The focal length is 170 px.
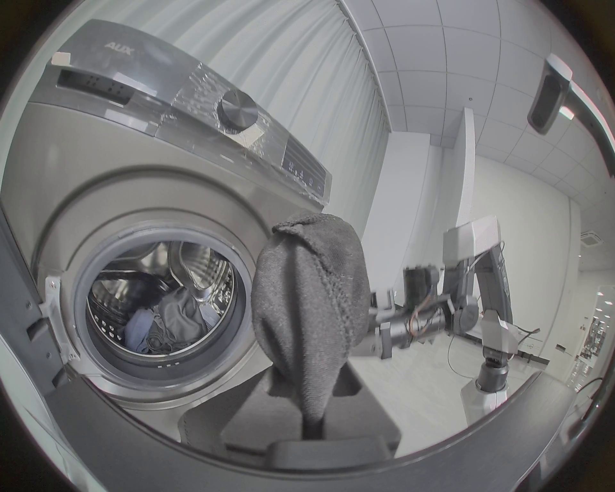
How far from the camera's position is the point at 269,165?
254 millimetres

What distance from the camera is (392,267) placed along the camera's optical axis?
2193mm

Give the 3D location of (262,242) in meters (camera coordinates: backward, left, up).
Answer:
(-0.314, 0.086, 0.005)

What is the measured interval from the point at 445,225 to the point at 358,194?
144.6 centimetres

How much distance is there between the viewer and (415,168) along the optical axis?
2.17 m

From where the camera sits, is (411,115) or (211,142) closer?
(211,142)

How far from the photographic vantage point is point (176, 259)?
0.42 m

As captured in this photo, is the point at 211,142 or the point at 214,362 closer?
the point at 211,142

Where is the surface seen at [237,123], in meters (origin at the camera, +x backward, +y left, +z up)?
(-0.177, 0.091, 0.159)

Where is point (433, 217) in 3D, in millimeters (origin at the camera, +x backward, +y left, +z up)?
(-2081, -1871, 407)

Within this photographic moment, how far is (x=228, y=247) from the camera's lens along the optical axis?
256mm

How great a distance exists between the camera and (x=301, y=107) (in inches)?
35.03

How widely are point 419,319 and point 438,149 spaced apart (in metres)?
3.33

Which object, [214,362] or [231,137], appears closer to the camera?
[231,137]

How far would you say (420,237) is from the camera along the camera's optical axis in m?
2.15

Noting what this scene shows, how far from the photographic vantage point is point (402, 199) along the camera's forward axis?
7.291 feet

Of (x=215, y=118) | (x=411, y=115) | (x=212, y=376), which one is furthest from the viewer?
(x=411, y=115)

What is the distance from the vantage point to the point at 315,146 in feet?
3.63

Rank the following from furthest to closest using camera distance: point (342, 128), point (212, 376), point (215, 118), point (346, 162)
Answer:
point (346, 162) → point (342, 128) → point (212, 376) → point (215, 118)

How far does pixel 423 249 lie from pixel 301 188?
97.34 inches

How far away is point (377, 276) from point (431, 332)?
7.355ft

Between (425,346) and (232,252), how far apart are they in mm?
1972

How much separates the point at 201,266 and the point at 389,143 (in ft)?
10.35
